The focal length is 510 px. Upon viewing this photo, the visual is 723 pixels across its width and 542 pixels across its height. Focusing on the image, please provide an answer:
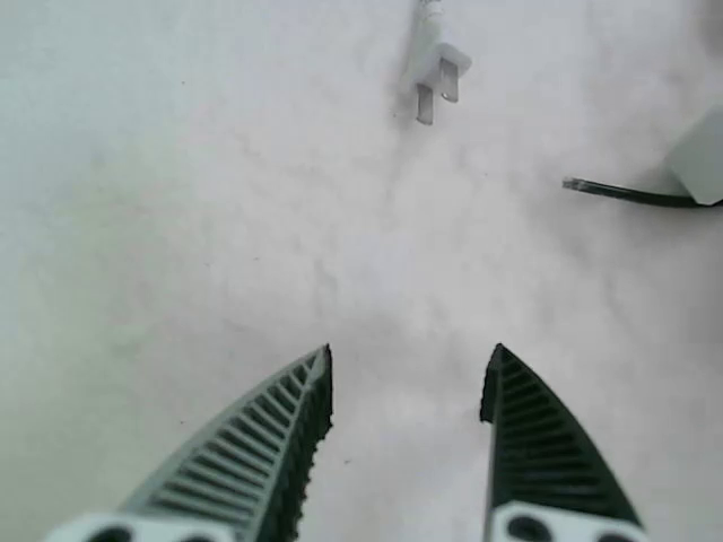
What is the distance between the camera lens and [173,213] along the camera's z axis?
0.189 meters

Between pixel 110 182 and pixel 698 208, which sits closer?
pixel 698 208

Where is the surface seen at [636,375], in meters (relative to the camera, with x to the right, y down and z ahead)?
(0.082, 0.031, 0.153)

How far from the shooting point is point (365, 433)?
164mm

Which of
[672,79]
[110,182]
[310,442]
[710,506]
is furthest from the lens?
[110,182]

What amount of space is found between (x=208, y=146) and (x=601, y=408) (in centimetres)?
16.0

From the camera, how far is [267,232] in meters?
0.181

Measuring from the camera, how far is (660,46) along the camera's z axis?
6.56 inches

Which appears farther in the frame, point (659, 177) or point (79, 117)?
point (79, 117)

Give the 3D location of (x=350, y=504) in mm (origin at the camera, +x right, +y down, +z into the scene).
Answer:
(-4, 73, 161)

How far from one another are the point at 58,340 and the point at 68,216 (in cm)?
4.7

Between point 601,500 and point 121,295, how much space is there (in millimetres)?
166

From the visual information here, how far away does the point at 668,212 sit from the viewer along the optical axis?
158 millimetres

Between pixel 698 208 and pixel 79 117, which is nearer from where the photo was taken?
pixel 698 208

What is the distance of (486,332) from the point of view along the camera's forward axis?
6.38 inches

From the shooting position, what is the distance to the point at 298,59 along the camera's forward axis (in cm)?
18.9

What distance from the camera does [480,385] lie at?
0.525 feet

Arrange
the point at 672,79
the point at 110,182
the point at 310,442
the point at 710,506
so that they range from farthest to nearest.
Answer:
the point at 110,182 → the point at 672,79 → the point at 710,506 → the point at 310,442

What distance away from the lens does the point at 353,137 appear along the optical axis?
18.1 cm

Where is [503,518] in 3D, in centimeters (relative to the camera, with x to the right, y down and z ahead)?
(2.1, 3.8, 7.8)

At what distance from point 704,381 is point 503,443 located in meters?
0.088

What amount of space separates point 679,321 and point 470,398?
0.216ft

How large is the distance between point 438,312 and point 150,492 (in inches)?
4.16
